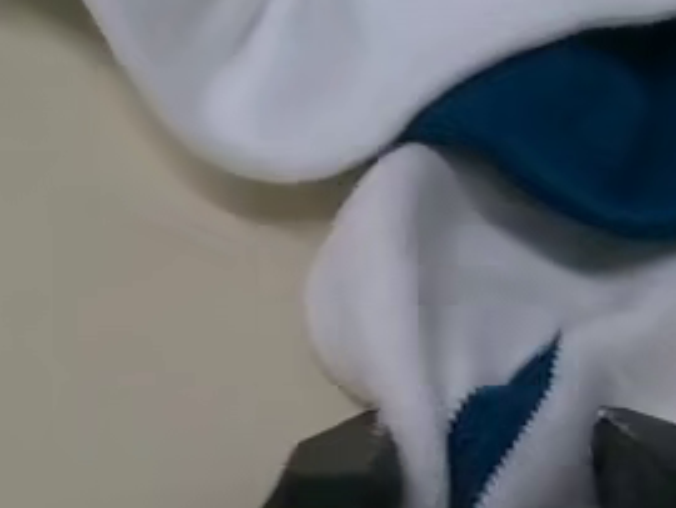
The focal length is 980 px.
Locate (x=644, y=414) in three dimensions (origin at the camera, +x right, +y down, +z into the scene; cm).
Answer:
(3.4, 1.8, 10.5)

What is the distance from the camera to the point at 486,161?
0.390 ft

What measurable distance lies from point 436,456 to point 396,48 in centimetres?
5.7

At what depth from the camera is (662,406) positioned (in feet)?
0.345

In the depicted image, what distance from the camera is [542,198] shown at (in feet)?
0.380

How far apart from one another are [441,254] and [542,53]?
0.033 metres

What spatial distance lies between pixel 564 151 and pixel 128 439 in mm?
61

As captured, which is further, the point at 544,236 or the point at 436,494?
the point at 544,236

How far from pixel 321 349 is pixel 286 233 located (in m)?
0.019

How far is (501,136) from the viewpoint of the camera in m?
0.118

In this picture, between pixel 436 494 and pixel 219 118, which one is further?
pixel 219 118

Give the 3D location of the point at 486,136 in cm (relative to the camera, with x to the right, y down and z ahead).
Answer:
(1.8, -1.4, 11.8)

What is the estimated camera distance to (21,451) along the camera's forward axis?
0.329 feet

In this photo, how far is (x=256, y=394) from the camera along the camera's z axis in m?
0.103

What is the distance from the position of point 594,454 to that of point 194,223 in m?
0.055

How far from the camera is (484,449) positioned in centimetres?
9.4

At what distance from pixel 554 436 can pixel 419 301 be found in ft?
0.069

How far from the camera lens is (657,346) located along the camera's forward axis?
0.352 ft

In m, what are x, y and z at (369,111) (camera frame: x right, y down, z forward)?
(0.004, -0.017, 0.121)

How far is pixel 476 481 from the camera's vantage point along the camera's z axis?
9.1 cm
